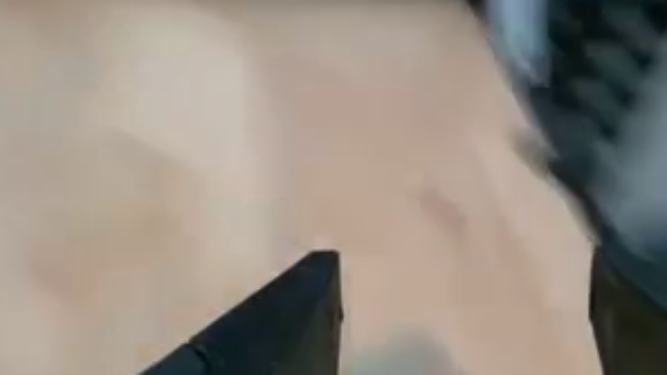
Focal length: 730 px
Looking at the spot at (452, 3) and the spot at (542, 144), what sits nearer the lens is the spot at (542, 144).
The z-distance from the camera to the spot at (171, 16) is 52.5 centimetres.
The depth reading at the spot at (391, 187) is 42.8 centimetres.
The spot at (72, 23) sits 50.4 centimetres from the camera.
